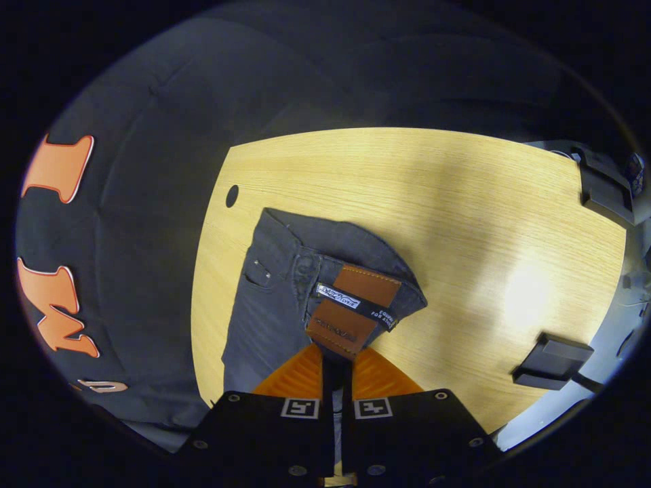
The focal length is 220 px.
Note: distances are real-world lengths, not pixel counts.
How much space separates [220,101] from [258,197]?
1.120 feet

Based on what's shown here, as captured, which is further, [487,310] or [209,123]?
[209,123]

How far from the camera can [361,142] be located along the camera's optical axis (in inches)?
10.09

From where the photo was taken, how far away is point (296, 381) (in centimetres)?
8.5

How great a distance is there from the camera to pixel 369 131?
25.1 centimetres

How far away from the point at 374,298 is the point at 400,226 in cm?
11.7

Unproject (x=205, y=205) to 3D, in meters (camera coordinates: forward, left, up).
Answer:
(0.506, 0.319, 0.117)

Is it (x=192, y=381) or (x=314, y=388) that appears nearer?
(x=314, y=388)

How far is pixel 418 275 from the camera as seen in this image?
0.640 feet

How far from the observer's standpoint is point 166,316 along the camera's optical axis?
48.7 centimetres

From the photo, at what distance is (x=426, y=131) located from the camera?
0.673 feet

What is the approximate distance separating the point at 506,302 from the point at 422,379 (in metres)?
0.123

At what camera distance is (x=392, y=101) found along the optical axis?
576mm

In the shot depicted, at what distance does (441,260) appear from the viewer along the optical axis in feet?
0.604

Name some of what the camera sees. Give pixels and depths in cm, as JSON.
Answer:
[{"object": "waist", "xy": [345, 298], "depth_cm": 13.1}, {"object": "jeans", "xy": [264, 319], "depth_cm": 30.3}]

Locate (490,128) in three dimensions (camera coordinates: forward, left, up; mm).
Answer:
(486, -575, 474)

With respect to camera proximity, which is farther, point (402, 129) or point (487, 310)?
point (402, 129)

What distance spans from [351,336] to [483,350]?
14.6 centimetres
